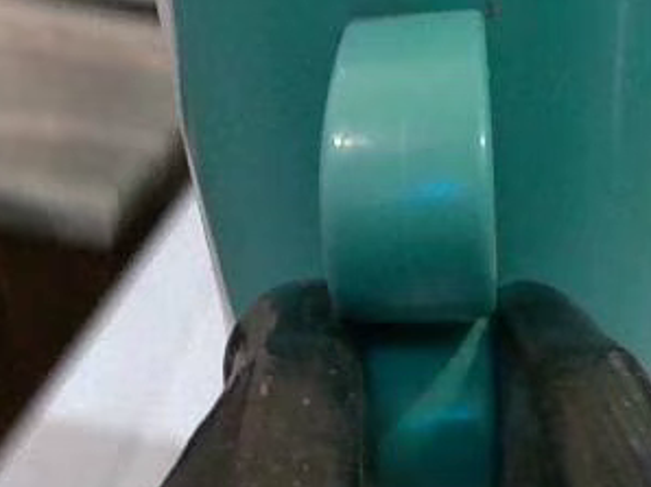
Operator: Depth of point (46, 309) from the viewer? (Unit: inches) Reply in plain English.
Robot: The distance between the lens and point (46, 309) is 15.7 inches.
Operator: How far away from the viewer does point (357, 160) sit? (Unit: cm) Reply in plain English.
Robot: Point (357, 160) sits 8.2 centimetres from the camera.
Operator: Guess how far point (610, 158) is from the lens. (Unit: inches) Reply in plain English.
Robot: Seen from the camera, point (610, 158) lies at a depth of 4.5 inches.
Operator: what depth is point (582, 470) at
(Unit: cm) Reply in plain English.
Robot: Looking through the camera, point (582, 470) is about 6.5 centimetres away.
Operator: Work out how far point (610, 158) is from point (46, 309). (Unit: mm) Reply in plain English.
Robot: Taking depth into account, point (610, 158) and point (46, 309) are 332 millimetres apart.
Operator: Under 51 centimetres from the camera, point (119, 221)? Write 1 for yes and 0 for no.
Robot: 1
